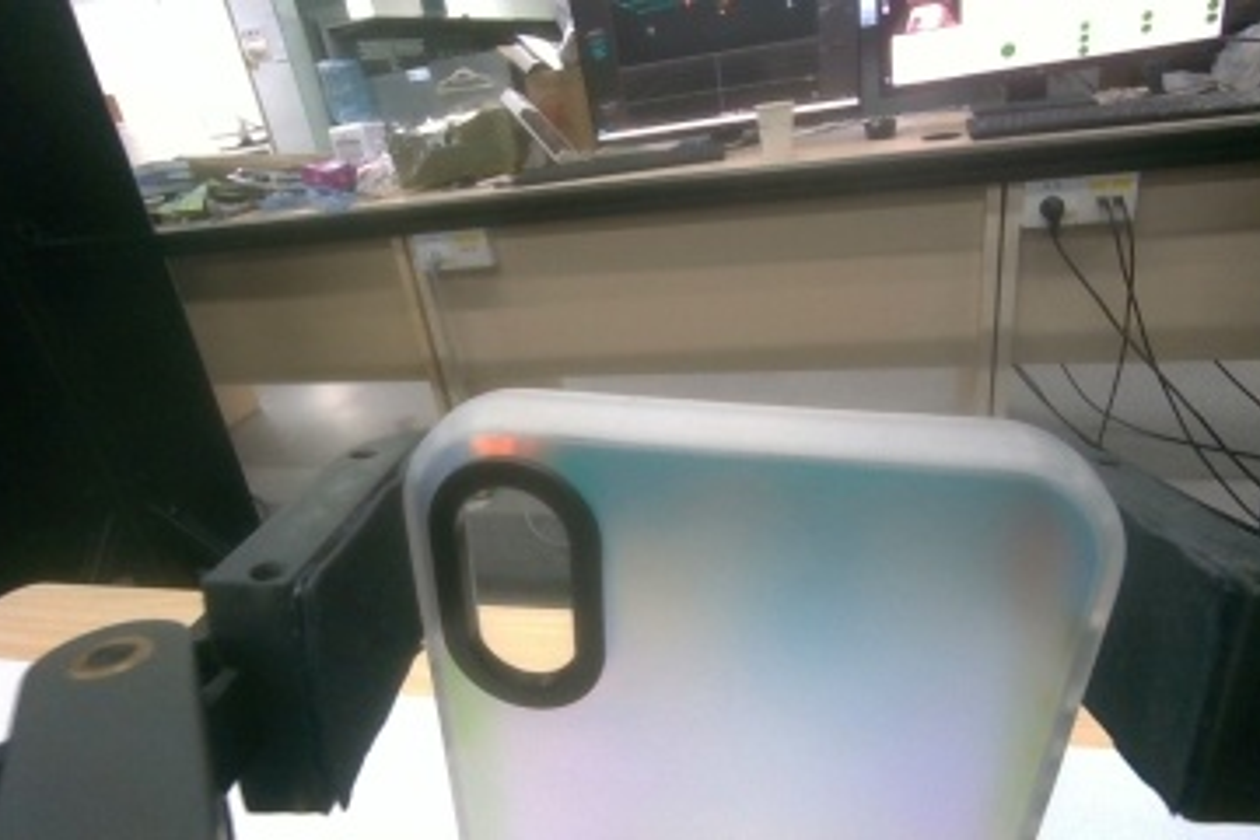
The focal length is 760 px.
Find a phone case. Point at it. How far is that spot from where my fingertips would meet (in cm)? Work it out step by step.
Where the fingertips would meet: pixel (711, 465), depth: about 11.2 cm
Phone case: pixel (845, 568), depth: about 7.0 cm
Ahead = object depth - fingertip depth = 7.0 - 11.2 = -4.2 cm
Right of the fingertips: about 0.9 cm
Down from the fingertips: about 0.7 cm
Distance = sqrt(ahead^2 + right^2 + down^2) = sqrt((-4.2)^2 + 0.9^2 + 0.7^2) = 4.4 cm
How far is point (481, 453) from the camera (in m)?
0.07
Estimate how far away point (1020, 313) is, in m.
1.44
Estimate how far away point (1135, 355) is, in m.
1.37
